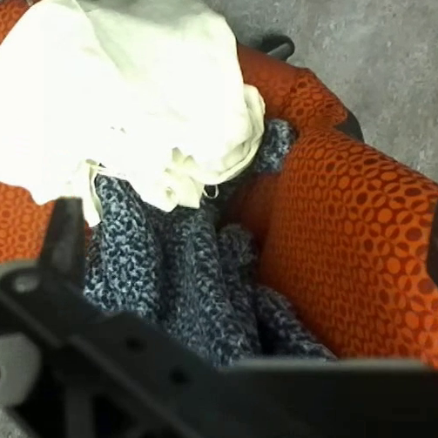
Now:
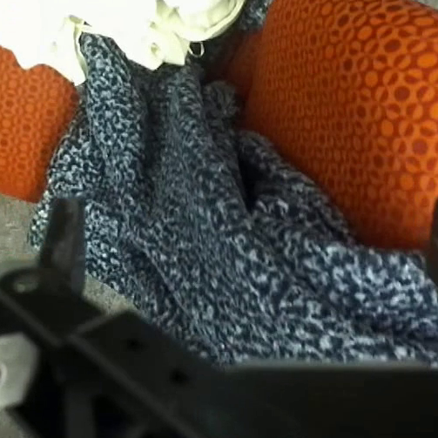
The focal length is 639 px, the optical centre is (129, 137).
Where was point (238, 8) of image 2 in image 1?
[252, 153]
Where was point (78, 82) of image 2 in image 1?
[93, 223]
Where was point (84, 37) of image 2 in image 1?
[99, 178]
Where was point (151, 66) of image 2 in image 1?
[166, 208]
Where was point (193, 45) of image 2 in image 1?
[208, 188]
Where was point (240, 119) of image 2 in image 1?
[257, 268]
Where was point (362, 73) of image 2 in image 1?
[384, 257]
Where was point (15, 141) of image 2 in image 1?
hidden
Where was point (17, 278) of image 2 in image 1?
on the gripper
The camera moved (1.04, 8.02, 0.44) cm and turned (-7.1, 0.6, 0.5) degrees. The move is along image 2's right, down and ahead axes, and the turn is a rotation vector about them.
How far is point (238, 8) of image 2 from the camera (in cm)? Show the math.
Same point in image 1: (252, 153)
Lens distortion: small
Corrected for the turn = (252, 153) rotated by (7.1, -0.6, -0.5) degrees = (245, 73)
Shift in y = 73 - 8 = 65 px
Pixels from centre = 73 - 137 = -64 px
Depth = (focal length * move down - pixels from centre * move ahead) / shift = (639 * 8.02 - (-64) * 0.44) / 65 = (5124.78 - (-28.16)) / 65 = 5152.94 / 65 = 79.3 cm
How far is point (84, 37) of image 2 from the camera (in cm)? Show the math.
Same point in image 1: (99, 178)
Lens distortion: small
Corrected for the turn = (99, 178) rotated by (7.1, -0.6, -0.5) degrees = (92, 99)
Shift in y = 99 - 37 = 62 px
Pixels from centre = 99 - 137 = -38 px
Depth = (focal length * move down - pixels from centre * move ahead) / shift = (639 * 8.02 - (-38) * 0.44) / 62 = (5124.78 - (-16.72)) / 62 = 5141.5 / 62 = 82.9 cm
